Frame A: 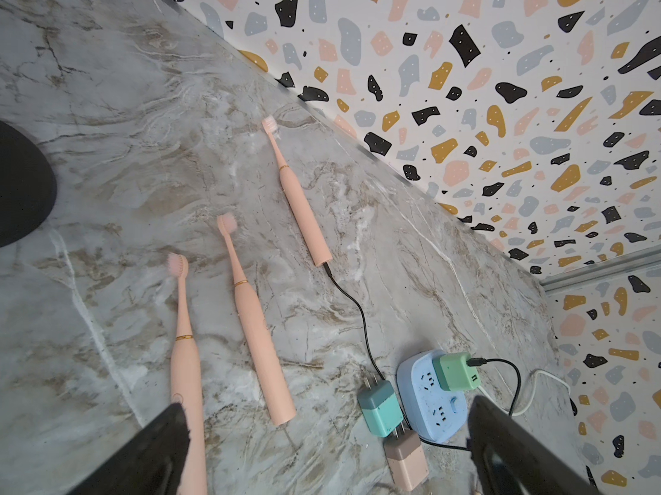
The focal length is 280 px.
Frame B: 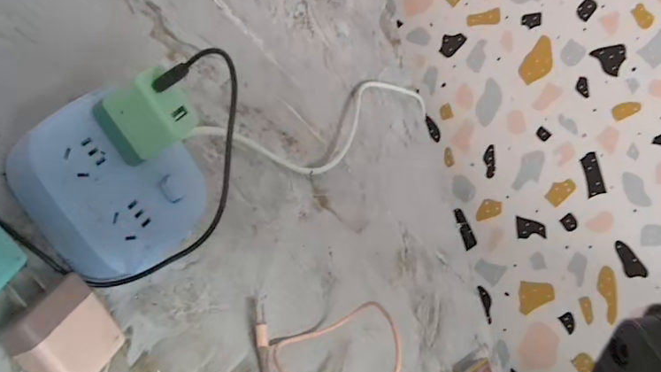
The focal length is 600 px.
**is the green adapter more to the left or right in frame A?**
Right.

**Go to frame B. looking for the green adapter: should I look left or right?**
Left.

